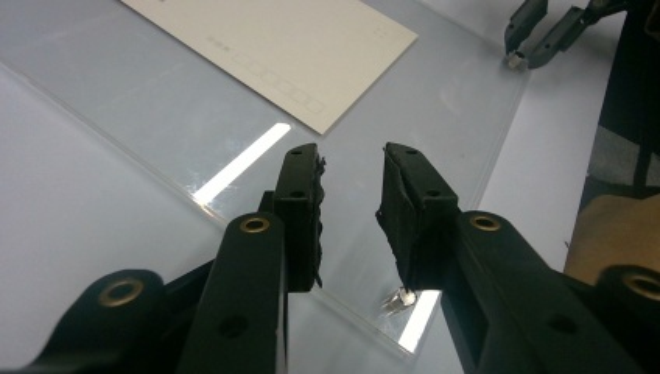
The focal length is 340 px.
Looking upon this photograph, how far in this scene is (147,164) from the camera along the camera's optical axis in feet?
0.494

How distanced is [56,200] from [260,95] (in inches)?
4.14

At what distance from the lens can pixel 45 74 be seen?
163mm

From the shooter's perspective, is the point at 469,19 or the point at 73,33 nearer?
the point at 73,33

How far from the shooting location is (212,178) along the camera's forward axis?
154 millimetres

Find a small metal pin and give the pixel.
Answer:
[402, 298]

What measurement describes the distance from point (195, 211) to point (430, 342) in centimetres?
11.2

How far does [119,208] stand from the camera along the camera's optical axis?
0.137 meters

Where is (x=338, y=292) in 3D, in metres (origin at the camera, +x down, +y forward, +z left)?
(0.043, 0.139, -0.003)

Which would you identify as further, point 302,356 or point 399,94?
point 399,94

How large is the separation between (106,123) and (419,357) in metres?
0.171

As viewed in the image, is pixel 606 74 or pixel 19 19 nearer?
pixel 19 19

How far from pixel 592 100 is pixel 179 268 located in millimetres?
320

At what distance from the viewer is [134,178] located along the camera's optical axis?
0.478 feet

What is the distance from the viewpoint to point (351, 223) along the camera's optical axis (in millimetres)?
158

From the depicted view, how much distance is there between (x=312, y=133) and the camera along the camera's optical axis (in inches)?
7.17

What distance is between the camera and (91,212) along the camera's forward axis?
0.134 metres

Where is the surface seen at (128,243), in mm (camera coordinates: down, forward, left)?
(22, 131, 79)
